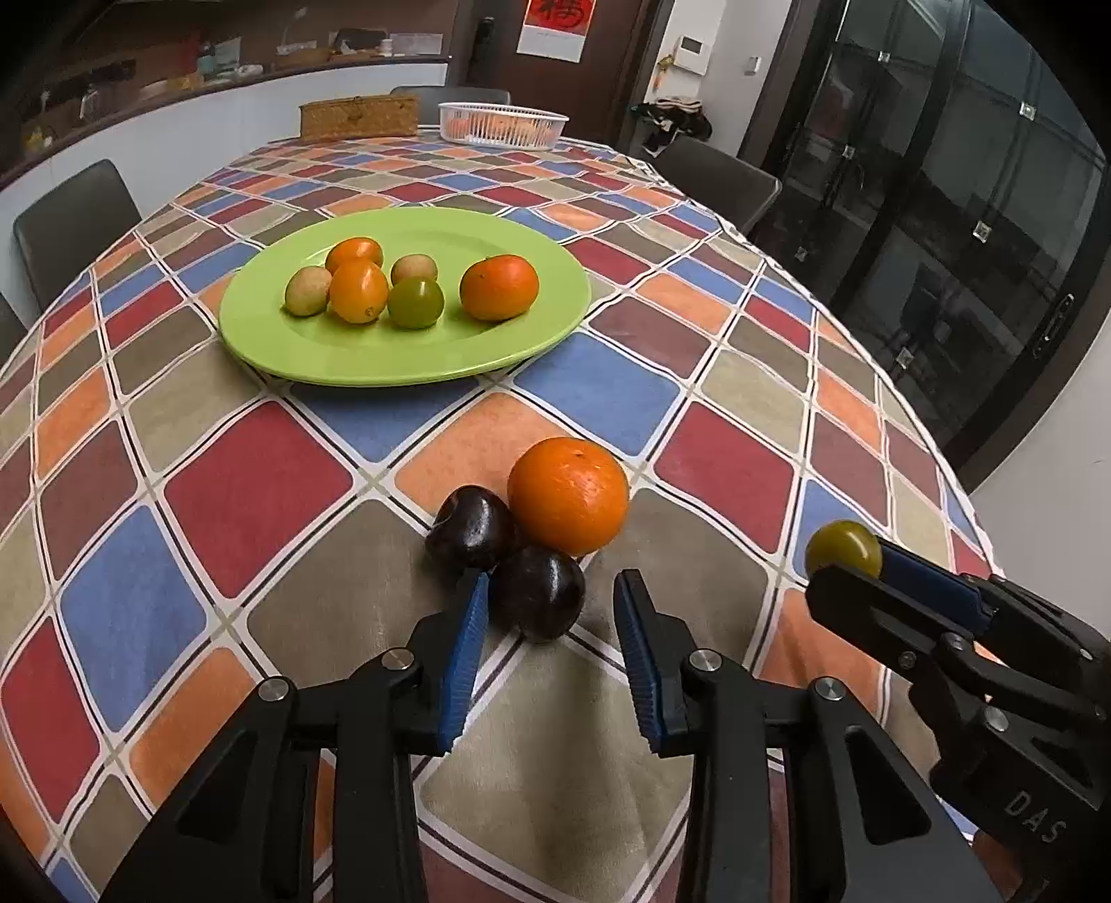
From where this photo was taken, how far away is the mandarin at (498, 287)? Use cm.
It's roughly 19.5 cm from the lens.
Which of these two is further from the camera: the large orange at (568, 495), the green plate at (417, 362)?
The green plate is farther.
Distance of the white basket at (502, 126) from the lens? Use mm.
It's 561 mm away.
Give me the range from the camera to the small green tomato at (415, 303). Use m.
0.191 m or so.
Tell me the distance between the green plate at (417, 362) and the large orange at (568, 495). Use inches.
It's about 3.6 in.
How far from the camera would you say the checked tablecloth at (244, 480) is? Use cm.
Around 13.6 cm.
